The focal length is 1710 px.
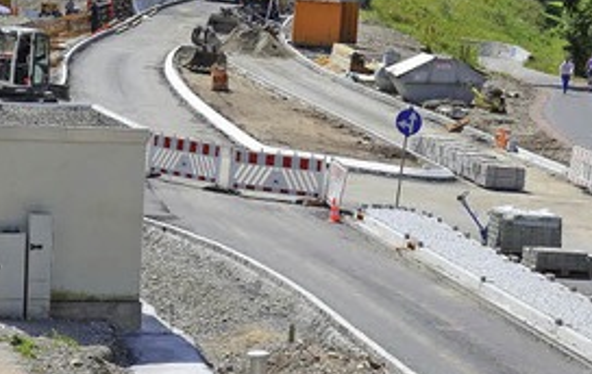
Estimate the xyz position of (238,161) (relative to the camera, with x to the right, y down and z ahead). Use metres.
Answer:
(-1.24, -0.54, 36.94)

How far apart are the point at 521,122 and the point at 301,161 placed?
16.0 m

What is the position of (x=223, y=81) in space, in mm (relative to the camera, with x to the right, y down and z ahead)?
(-2281, -3300, 53428)

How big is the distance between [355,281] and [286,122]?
66.6ft

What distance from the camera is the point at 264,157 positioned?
3645 cm

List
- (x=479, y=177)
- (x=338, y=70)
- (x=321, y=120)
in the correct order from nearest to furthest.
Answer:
(x=479, y=177)
(x=321, y=120)
(x=338, y=70)

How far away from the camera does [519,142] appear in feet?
154

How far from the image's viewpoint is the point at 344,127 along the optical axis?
48359mm

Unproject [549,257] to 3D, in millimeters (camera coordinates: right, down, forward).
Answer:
(4424, 1229, 30076)

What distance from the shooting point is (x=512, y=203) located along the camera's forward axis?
3833cm

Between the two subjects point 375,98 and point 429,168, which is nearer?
point 429,168

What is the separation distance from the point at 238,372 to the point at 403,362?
2539 mm

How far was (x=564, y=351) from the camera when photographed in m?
23.6

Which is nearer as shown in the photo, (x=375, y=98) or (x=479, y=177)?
(x=479, y=177)

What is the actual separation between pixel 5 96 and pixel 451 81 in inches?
615

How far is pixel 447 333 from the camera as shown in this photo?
80.9ft

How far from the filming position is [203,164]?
37398 millimetres

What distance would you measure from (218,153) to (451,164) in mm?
7814

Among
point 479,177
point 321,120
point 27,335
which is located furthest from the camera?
point 321,120

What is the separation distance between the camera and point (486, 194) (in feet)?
130

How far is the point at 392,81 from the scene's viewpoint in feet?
180

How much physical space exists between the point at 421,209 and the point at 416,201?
1628mm

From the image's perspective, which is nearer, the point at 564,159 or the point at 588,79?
the point at 564,159
